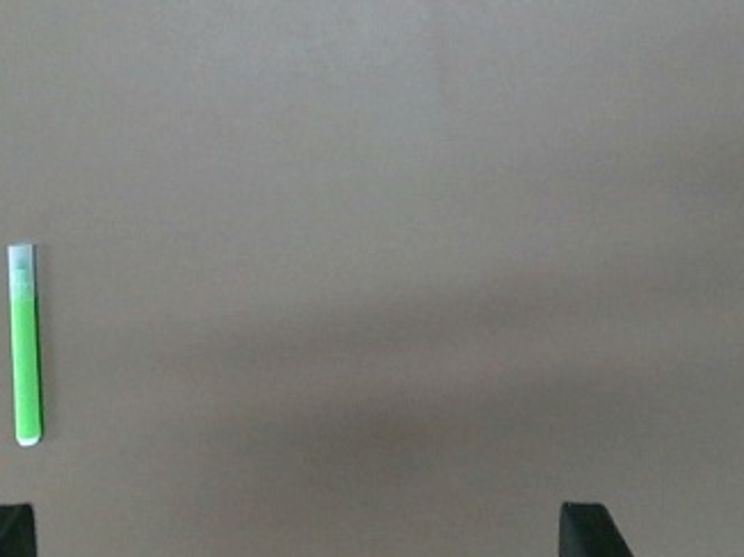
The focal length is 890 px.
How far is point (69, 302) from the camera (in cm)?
57.1
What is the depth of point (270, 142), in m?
0.556
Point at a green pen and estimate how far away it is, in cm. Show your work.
Location: (28, 348)
Opposite edges: (20, 244), (30, 445)
Size in the image = √((30 - 20)² + (445 - 244)²) = 201 px
Actual size ≈ 13.2 cm
Distance = focal length × actual size / size in the image = 890 × 13.2 / 201 = 58.4 cm
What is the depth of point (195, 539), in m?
0.580
